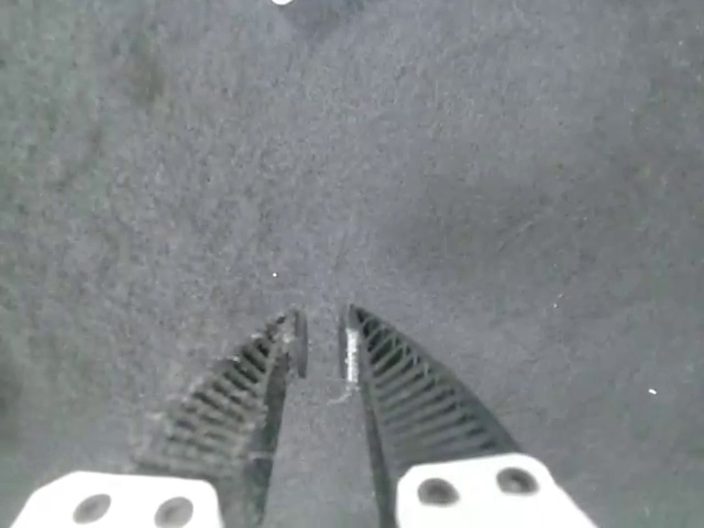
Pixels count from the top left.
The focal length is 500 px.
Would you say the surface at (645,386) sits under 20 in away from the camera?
yep

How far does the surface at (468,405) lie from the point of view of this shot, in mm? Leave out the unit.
94

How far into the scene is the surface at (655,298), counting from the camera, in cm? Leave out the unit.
16.6

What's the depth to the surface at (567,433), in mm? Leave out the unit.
182

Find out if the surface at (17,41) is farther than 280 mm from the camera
nope

